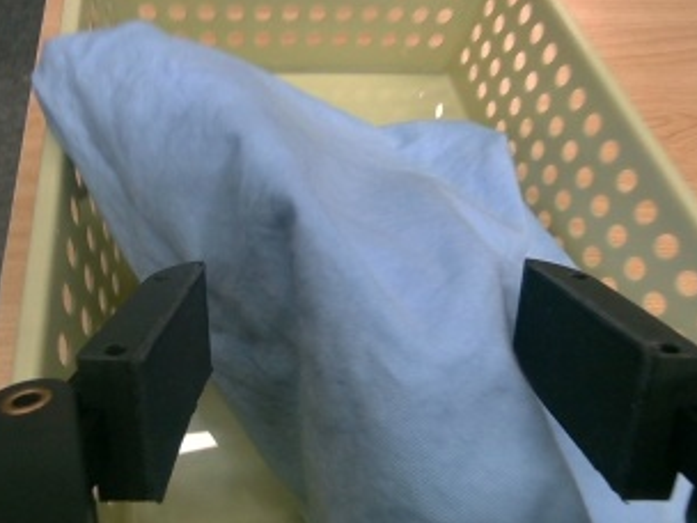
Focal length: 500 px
**Give me the range from the camera to point (x=120, y=267). Roughly is fine.**
8 inches

**Give me the range from the camera to point (x=478, y=402). Roughly is fine.**
4 inches

**Give me the range from the camera to point (x=35, y=26). Roughly is fine.**
45 inches

**Give me the range from the camera to point (x=141, y=262). Roughly is fine.**
6 inches

**Give me the range from the camera to point (x=223, y=232). Roughly is fine.**
5 inches

**Give me the range from the camera to point (x=585, y=255). Roughly is fine.**
9 inches

**Please give distance of point (x=120, y=267) from point (x=106, y=388). Roughly is fine.**
6 inches

